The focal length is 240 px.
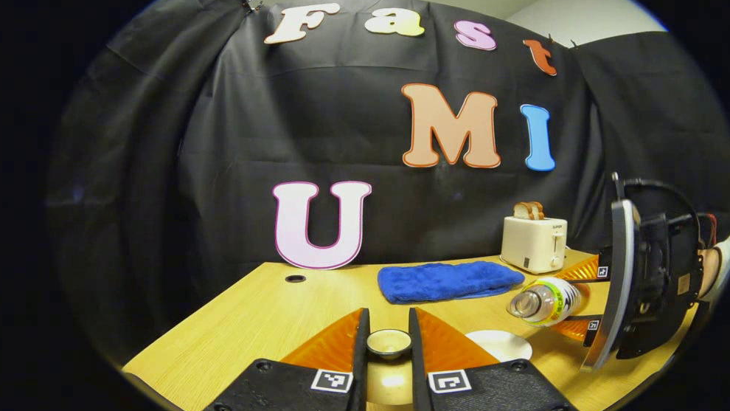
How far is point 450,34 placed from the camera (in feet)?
2.308

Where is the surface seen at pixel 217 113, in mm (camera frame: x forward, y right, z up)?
(661, -533, 365)

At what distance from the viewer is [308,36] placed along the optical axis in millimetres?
699

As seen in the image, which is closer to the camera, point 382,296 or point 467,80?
point 382,296

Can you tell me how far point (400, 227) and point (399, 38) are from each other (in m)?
0.832

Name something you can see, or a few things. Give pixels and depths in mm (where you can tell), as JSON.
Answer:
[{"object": "folded blue towel", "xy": [449, 280], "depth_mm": 472}, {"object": "white toaster", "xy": [533, 243], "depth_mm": 528}, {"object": "bottle", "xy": [546, 300], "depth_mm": 148}, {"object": "teacup lid", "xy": [389, 344]}]

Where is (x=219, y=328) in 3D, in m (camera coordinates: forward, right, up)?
(0.273, -0.239, -0.218)

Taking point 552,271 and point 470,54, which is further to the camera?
point 470,54

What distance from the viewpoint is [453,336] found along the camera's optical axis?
103 millimetres

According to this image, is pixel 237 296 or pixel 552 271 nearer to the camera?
pixel 237 296

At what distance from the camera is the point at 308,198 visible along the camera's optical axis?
74.3cm

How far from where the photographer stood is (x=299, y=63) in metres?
0.709

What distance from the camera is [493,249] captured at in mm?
773

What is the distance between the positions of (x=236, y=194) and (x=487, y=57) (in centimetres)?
114.5

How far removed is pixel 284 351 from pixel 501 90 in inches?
43.40

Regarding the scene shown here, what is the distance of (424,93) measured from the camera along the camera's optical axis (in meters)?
0.692

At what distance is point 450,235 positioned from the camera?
2.535ft

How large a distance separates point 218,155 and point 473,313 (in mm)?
864
